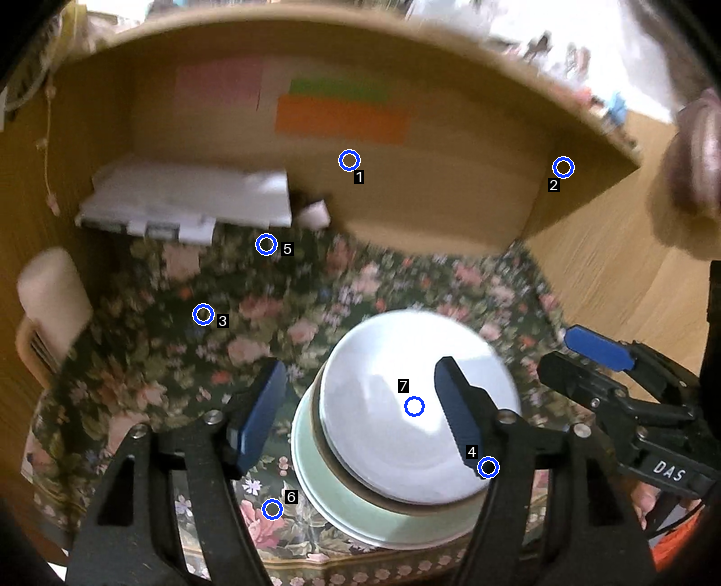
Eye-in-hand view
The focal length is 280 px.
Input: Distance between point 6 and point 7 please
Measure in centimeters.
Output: 14.7 cm
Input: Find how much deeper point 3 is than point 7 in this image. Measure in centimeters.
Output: 9.7 cm
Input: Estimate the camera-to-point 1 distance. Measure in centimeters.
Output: 40.9 cm
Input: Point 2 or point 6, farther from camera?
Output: point 2
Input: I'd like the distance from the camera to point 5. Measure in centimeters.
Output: 34.1 cm
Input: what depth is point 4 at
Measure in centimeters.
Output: 5.9 cm
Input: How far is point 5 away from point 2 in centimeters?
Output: 55.7 cm
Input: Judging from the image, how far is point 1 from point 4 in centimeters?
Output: 43.7 cm
